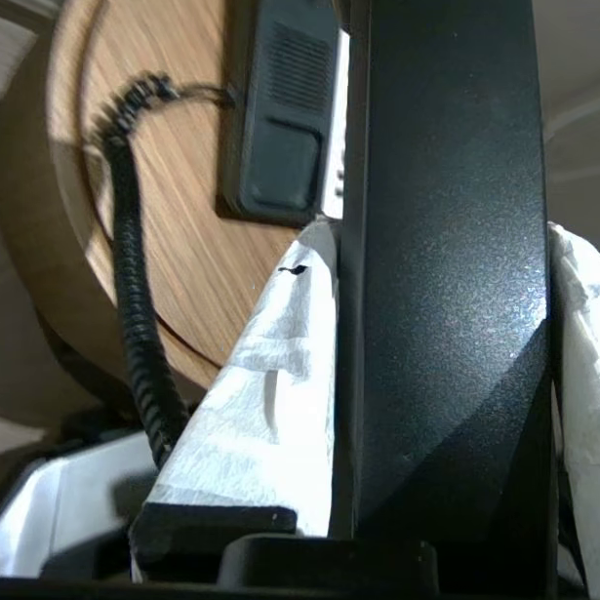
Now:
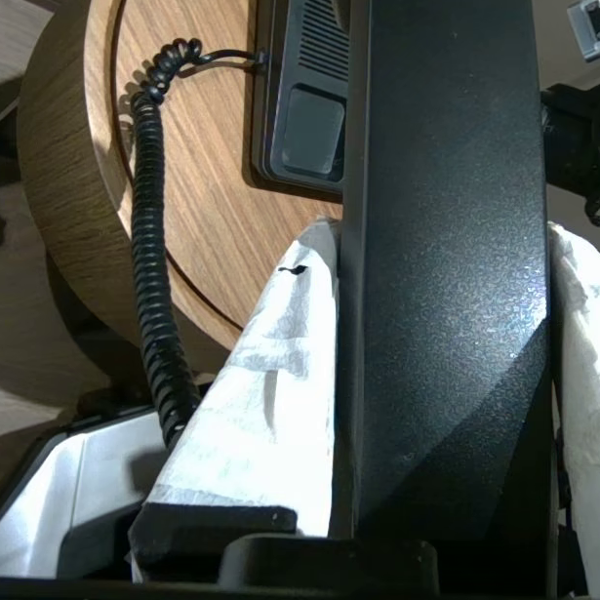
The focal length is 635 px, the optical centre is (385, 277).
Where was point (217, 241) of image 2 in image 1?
[187, 274]
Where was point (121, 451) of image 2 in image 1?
[102, 476]
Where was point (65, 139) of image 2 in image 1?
[34, 173]
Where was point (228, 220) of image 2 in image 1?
[199, 255]
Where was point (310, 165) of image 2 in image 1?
[282, 198]
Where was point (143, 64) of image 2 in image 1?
[111, 97]
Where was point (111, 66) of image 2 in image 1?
[77, 103]
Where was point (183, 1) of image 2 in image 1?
[153, 36]
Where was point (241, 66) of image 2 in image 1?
[212, 100]
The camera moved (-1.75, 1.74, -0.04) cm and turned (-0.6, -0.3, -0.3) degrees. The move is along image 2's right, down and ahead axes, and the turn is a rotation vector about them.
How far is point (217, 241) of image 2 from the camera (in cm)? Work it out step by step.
In image 1: (187, 274)
Lens distortion: small
Without the rotation = (187, 274) rotated by (0.6, 0.3, 0.3) degrees = (191, 266)
Shift in x = 191 − 217 = -26 px
Pixels from centre = 191 − 385 = -194 px
Depth = (focal length × move right − pixels from centre × move ahead) / shift = (635 × (-1.75) − (-194) × (-0.04)) / (-26) = (-1111.25 − 7.76) / (-26) = -1119.01 / (-26) = 43.0 cm
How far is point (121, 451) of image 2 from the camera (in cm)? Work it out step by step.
In image 1: (102, 476)
Lens distortion: small
Without the rotation = (102, 476) rotated by (0.6, 0.3, 0.3) degrees = (106, 467)
Shift in y = 467 − 451 = 16 px
Pixels from centre = 467 − 277 = 190 px
Depth = (focal length × move down − pixels from centre × move ahead) / shift = (635 × 1.74 − 190 × (-0.04)) / 16 = (1104.9 − (-7.6)) / 16 = 1112.5 / 16 = 69.5 cm
